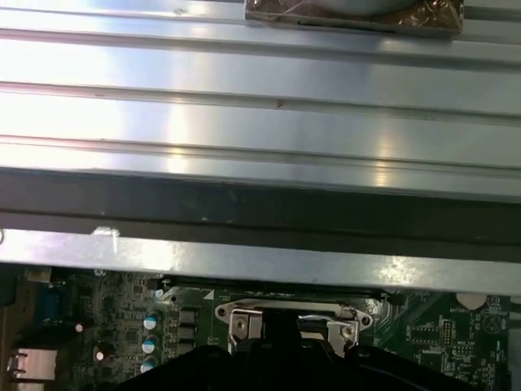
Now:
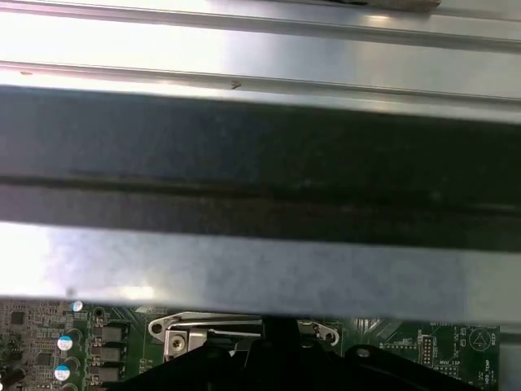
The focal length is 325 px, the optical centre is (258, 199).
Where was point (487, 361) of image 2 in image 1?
[498, 342]
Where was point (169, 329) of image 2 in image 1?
[233, 313]
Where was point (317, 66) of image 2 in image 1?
[351, 87]
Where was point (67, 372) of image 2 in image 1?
[152, 346]
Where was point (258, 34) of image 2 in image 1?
[300, 60]
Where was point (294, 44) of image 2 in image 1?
[331, 68]
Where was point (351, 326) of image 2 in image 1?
[382, 311]
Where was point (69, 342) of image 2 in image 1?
[153, 322]
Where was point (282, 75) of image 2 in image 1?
[322, 96]
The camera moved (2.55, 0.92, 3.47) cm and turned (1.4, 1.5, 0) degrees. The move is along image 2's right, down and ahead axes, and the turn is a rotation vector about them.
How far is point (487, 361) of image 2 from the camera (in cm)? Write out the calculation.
Match in image 1: (498, 342)
Lens distortion: small
Corrected for the turn = (498, 342) rotated by (-1.4, -1.5, 0) degrees = (488, 349)
Shift in y = 349 - 361 = -12 px
Pixels from centre = 349 - 199 = 150 px
Depth = (focal length × move down - pixels from centre × move ahead) / shift = (325 × 0.92 - 150 × 3.47) / (-12) = (299 - 520.5) / (-12) = -221.5 / (-12) = 18.5 cm
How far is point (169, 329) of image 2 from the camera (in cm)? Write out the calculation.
Match in image 1: (233, 313)
Lens distortion: small
Corrected for the turn = (233, 313) rotated by (-1.4, -1.5, 0) degrees = (224, 322)
Shift in x = 224 - 169 = 55 px
Pixels from centre = 224 - 258 = -34 px
Depth = (focal length × move right - pixels from centre × move ahead) / shift = (325 × 2.55 - (-34) × 3.47) / 55 = (828.75 - (-117.98)) / 55 = 946.73 / 55 = 17.2 cm
